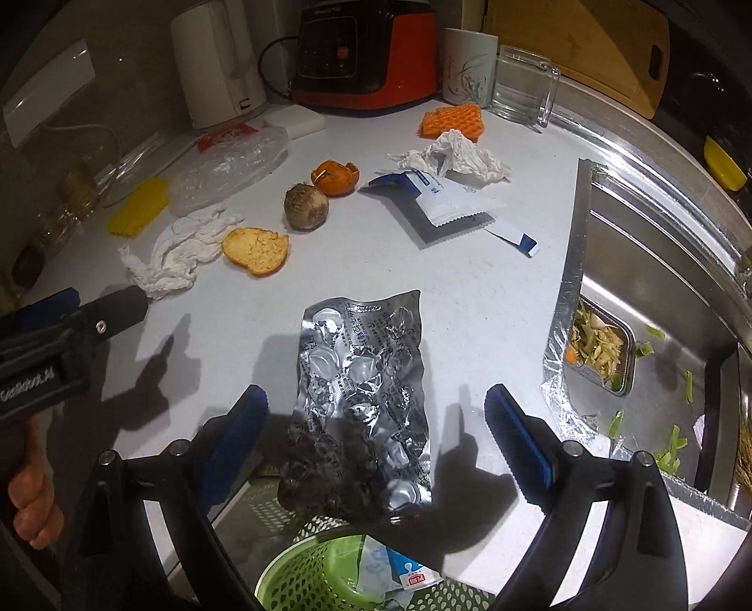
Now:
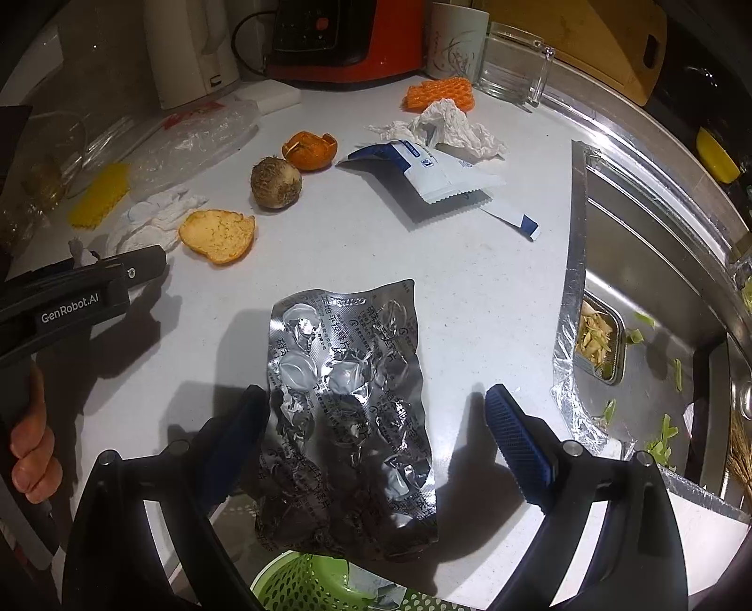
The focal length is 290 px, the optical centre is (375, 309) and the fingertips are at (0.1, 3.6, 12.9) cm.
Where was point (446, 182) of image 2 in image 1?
[451, 207]
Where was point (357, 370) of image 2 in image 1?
[372, 363]
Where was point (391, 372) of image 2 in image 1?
[399, 363]
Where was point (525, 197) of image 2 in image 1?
[527, 216]
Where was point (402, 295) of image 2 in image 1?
[410, 303]
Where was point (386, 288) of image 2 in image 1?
[397, 297]
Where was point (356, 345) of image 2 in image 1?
[372, 343]
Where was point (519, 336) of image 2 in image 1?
[512, 339]
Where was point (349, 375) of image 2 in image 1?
[365, 366]
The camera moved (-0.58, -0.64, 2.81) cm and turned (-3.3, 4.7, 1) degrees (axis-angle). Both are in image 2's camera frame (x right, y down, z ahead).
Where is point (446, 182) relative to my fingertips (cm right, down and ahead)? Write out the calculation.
In image 1: (451, 207)
Lens distortion: small
With the camera's turn undone = (451, 207) rotated by (3.3, -4.7, -1) degrees = (426, 189)
Parallax in x = 426 - 446 = -20 px
Pixels from centre = 426 - 375 = 51 px
Depth = (focal length * move right - pixels from centre * move ahead) / parallax = (290 * (-0.58) - 51 * 2.81) / (-20) = (-168.2 - 143.31) / (-20) = -311.51 / (-20) = 15.6 cm
Right of the camera ~ 4.2 cm
Down from the camera ~ -7.5 cm
Offset = (right, down, depth) - fingertips = (4.2, -7.5, 15.6) - (0.1, 3.6, 12.9) = (4.1, -11.1, 2.7) cm
Between the fingers? no
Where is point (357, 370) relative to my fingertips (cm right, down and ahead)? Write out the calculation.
In image 1: (372, 363)
Lens distortion: small
With the camera's turn undone = (372, 363) rotated by (3.3, -4.7, -1) degrees = (349, 346)
Parallax in y = 346 - 370 = -24 px
Pixels from centre = 346 - 309 = 37 px
Depth = (focal length * move down - pixels from centre * move ahead) / parallax = (290 * (-0.64) - 37 * 2.81) / (-24) = (-185.6 - 103.97) / (-24) = -289.57 / (-24) = 12.1 cm
Right of the camera = (x - centre x) * depth / focal length = (357 - 375) * 12.1 / 290 = -0.8 cm
Down from the camera = (y - centre y) * depth / focal length = (370 - 309) * 12.1 / 290 = 2.5 cm
Offset = (right, down, depth) - fingertips = (-0.8, 2.5, 12.1) - (0.1, 3.6, 12.9) = (-0.9, -1.1, -0.8) cm
Between the fingers? maybe
